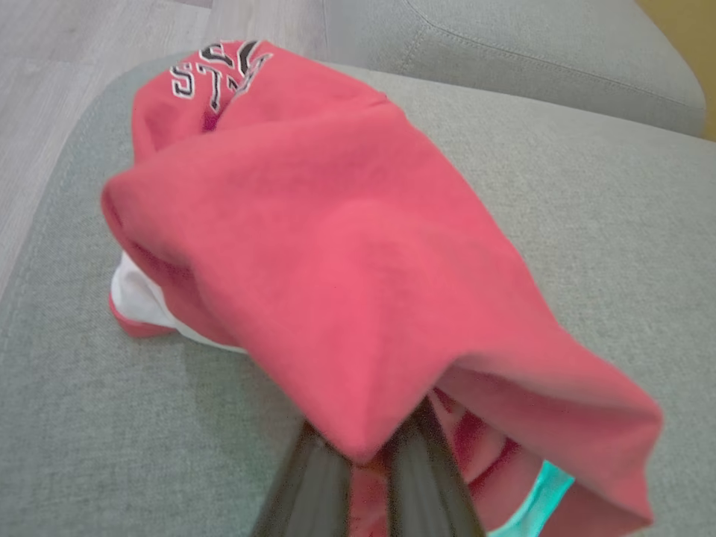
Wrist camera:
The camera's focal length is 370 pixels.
depth excess of the spot at 21,110 over the spot at 567,256	41.3 centimeters
larger camera distance the spot at 3,121 or the spot at 34,57	the spot at 34,57
farther from viewpoint the spot at 145,356 vs the spot at 51,136	the spot at 51,136
the spot at 51,136 to the spot at 145,356 dist	71.5 centimeters
